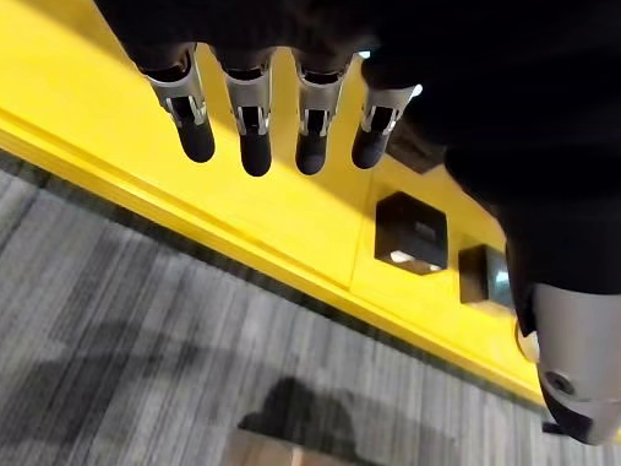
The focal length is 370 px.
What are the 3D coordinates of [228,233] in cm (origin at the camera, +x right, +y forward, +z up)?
(-10.6, 47.2, -0.2)

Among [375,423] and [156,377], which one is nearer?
[156,377]

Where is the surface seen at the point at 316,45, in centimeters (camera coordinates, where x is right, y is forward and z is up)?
(0.1, 7.9, 4.1)

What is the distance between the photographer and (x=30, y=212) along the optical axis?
0.526 metres

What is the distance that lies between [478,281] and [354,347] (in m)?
0.279

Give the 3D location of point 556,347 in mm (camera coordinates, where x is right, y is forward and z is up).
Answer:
(111, 163, -52)

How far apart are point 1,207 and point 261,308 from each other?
404mm

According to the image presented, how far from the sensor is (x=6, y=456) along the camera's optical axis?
44.7cm

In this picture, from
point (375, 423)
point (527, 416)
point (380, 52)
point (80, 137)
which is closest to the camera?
point (380, 52)

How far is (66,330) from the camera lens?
51.3 cm

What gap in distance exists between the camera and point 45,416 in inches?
18.79

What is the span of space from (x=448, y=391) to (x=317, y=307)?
0.405 metres

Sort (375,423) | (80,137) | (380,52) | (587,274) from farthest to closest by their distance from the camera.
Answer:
(375,423) > (80,137) > (587,274) > (380,52)

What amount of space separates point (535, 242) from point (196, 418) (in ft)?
1.906

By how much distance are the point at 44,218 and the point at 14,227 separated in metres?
0.036

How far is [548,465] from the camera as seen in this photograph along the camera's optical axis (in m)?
0.987

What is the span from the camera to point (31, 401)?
1.554 feet

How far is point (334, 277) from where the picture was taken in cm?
52.3

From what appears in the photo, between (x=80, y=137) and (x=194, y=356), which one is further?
(x=194, y=356)

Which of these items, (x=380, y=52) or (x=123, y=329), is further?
(x=123, y=329)

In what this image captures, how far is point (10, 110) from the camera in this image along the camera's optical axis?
1.232 feet

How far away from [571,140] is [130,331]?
0.597m

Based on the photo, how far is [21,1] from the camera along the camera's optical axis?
405mm
